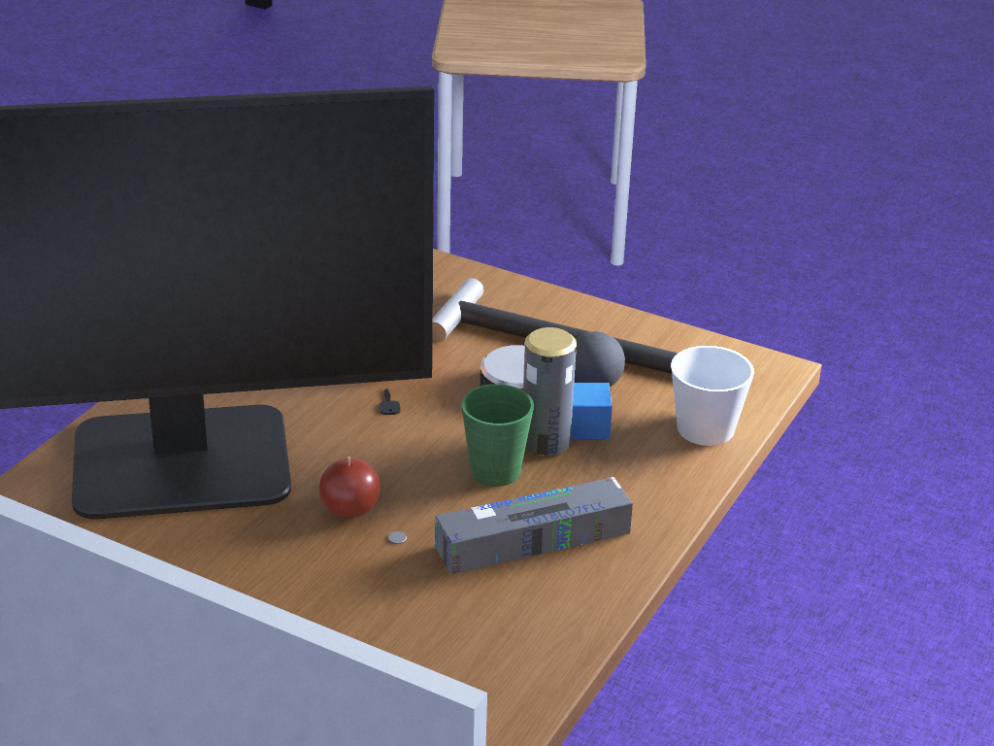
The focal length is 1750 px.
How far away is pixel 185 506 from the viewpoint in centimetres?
175.4

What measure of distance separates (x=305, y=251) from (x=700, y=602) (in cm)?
138.1

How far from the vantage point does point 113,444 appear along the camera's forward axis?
1835 millimetres

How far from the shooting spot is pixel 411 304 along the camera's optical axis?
176.2 cm

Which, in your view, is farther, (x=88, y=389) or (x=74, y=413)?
(x=74, y=413)

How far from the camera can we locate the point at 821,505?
311.1cm

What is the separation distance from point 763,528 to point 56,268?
1681 mm

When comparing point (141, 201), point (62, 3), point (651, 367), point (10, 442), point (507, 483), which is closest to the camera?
point (141, 201)

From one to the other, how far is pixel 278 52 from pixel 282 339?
121.27 inches

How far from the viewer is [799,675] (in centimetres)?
274.7

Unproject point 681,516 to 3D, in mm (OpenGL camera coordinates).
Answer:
(188, -146, -1776)

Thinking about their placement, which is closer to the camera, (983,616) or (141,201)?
(141,201)

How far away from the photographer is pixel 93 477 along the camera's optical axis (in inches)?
70.36

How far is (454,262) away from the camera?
219.0 cm

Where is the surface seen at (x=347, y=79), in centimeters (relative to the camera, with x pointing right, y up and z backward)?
(-39.3, 76.9, -457.4)

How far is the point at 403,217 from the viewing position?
170.5 centimetres

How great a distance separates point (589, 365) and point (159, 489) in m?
0.48
